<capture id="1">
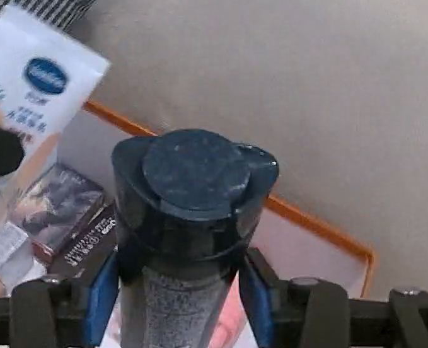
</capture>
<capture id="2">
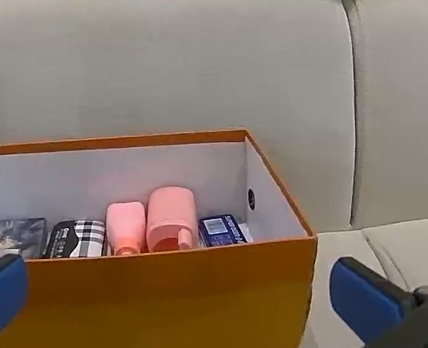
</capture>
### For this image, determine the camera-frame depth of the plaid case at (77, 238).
The camera is 17.9 in from the plaid case at (77, 238).

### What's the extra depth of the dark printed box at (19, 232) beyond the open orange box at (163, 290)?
Depth difference is 6.0 in.

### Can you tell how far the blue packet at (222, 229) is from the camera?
19.0 in.

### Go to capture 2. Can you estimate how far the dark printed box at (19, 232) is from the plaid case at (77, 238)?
Roughly 2.5 in in a straight line.

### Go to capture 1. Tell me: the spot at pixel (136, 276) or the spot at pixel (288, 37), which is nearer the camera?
Closer: the spot at pixel (136, 276)

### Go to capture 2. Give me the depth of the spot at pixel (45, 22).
Maybe 19.7 in.

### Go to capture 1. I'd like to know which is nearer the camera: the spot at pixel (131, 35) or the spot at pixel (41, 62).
Going with the spot at pixel (41, 62).

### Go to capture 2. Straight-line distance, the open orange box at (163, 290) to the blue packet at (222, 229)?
Estimated: 7.3 in.

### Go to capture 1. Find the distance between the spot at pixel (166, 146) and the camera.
I'd say 4.5 in.

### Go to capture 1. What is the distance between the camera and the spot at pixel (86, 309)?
That's 3.9 in.

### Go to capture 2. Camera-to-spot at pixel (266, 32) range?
Somewhere near 20.3 in.

